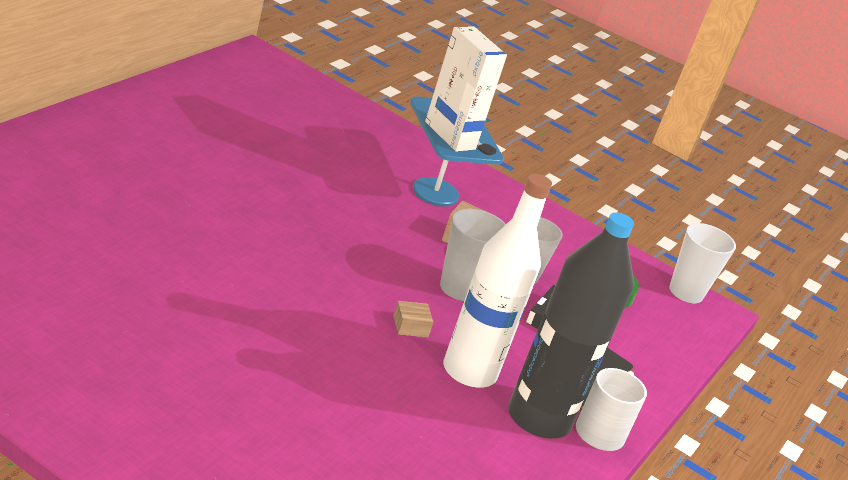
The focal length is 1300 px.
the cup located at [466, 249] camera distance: 1.8 m
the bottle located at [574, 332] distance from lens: 1.6 m
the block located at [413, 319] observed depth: 1.7 m
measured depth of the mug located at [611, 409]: 1.6 m
